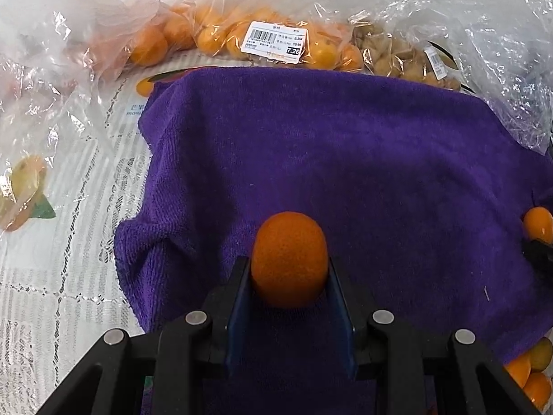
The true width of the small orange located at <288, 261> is 3 centimeters.
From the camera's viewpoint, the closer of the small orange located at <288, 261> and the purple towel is the small orange.
